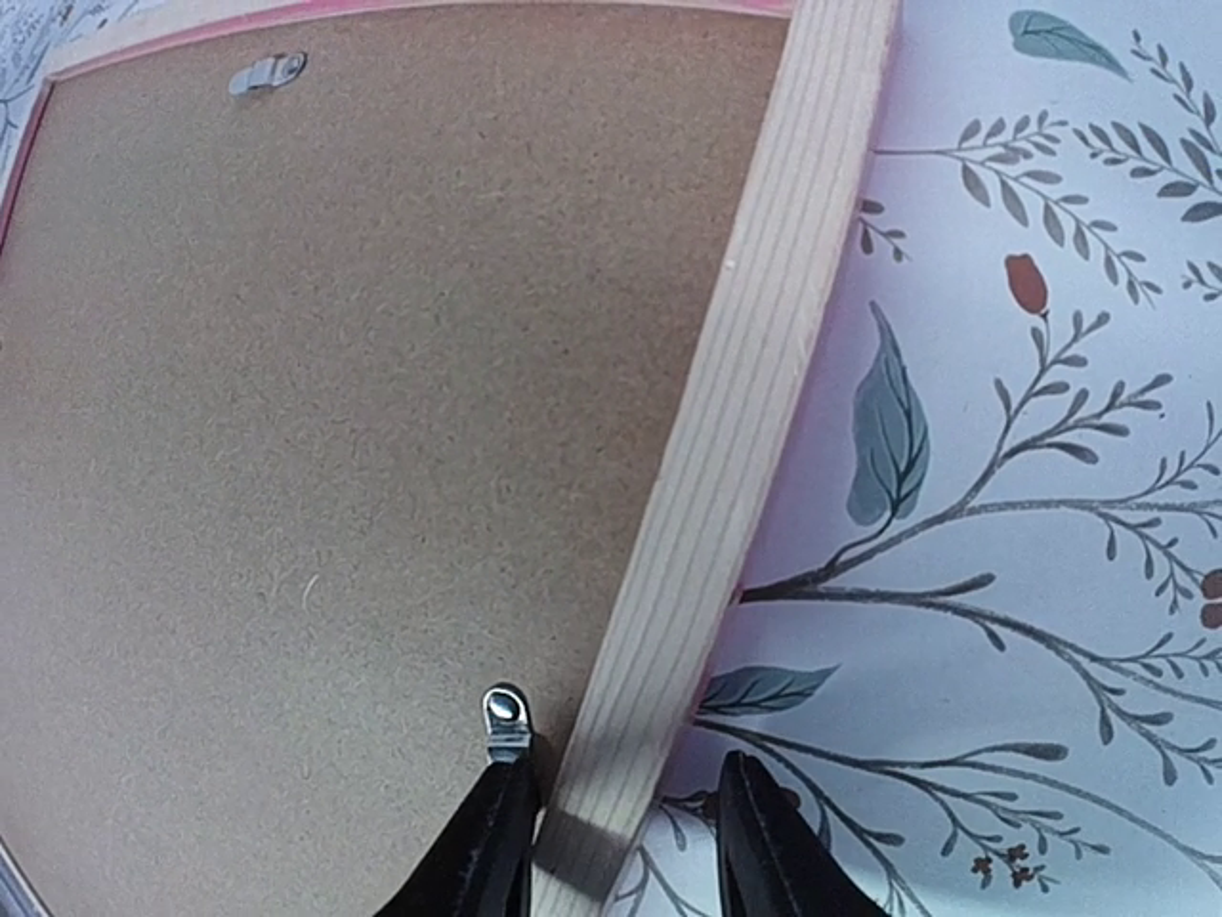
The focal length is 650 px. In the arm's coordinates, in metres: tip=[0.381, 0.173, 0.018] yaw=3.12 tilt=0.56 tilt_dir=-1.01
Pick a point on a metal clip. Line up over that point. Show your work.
Metal clip: at (506, 715)
Going straight down, the gripper lands at: (623, 788)
Error right in the image ≈ -0.021 m
Error up in the image ≈ 0.010 m
Image right, in the arm's axes = (cos(yaw), sin(yaw)) = (cos(3.12), sin(3.12)) = (-1.000, 0.022)
Image up, in the arm's axes = (-sin(yaw), cos(yaw)) = (-0.022, -1.000)
Move = error right × image right + error up × image up = -0.021 × (-1.000, 0.022) + 0.010 × (-0.022, -1.000) = (0.021, -0.010) m
Goal = tip + move = (0.381, 0.173) + (0.021, -0.010) = (0.402, 0.163) m
Distance to move = √(0.021² + (-0.010)²) = 0.023 m
Lined up before the move (within 0.02 m)? 0.023 ≥ 0.02, so no
